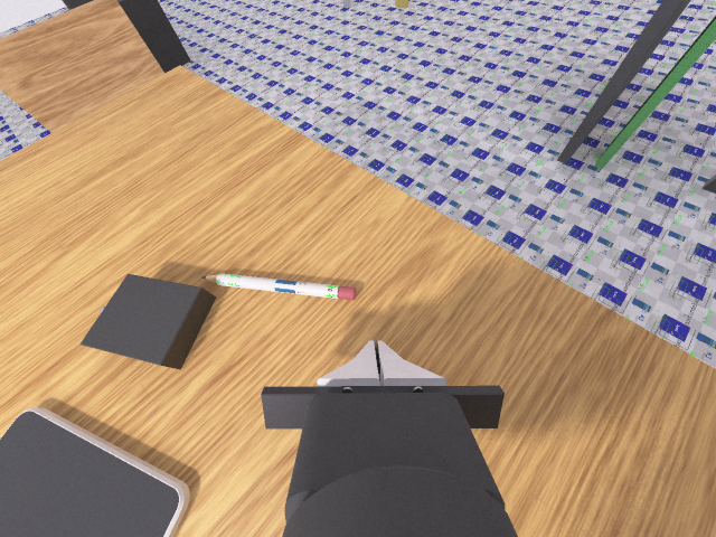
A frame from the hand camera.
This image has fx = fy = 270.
Of the two, pixel x=418, y=47 and the pen at x=284, y=285, which one is farther back? Tell me briefly. -> Pixel x=418, y=47, it's more distant.
Of the two, pixel x=278, y=67 and the box at x=151, y=320, which one is farther back? Tell me briefly. -> Pixel x=278, y=67, it's more distant.
Of the two, pixel x=710, y=223 and the phone at x=81, y=484, which one is farther back? Tell me briefly. -> Pixel x=710, y=223, it's more distant.
Of the two, pixel x=20, y=446 and pixel x=688, y=198, which one is farther back? Tell me briefly. -> Pixel x=688, y=198, it's more distant.
Less than 14 inches between the lens and pixel x=282, y=218? Answer yes or no. -> yes
In the actual world, the box at x=151, y=320 is how far from pixel x=710, y=223 (inches)? A rough figure will do. Tell me briefly. -> Just about 60 inches.
What distance separates pixel x=467, y=234 from the camera (inches)? A rough figure will do. Tell me briefly. -> Somewhere near 9 inches.
